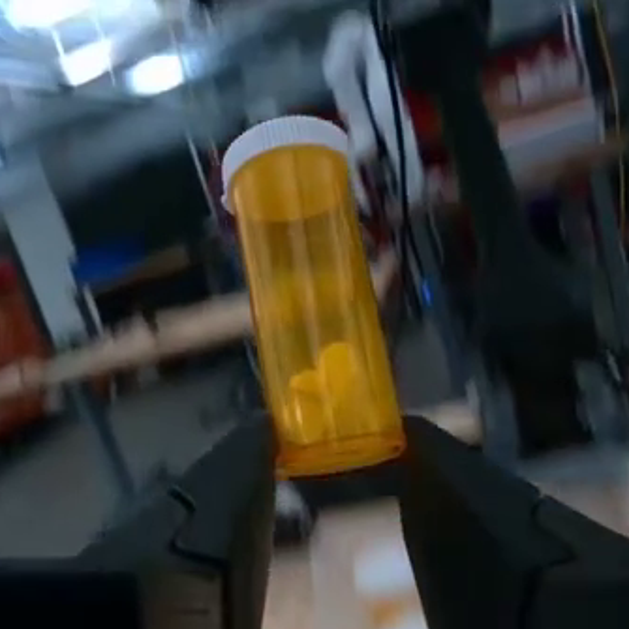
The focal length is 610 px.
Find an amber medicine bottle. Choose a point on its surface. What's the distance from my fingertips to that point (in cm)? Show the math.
Where the fingertips would meet: pixel (347, 449), depth ≈ 11.0 cm
Amber medicine bottle: pixel (310, 303), depth ≈ 10.4 cm
Forward = object depth − fingertip depth = 10.4 − 11.0 = -0.6 cm
Right of the fingertips ≈ -0.7 cm
Down from the fingertips ≈ -2.6 cm
Total distance = √(forward² + right² + down²) = √((-0.6)² + (-0.7)² + (-2.6)²) = 2.8 cm
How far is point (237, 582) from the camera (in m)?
0.067
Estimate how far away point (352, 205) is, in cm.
11.3
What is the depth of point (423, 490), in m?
0.088
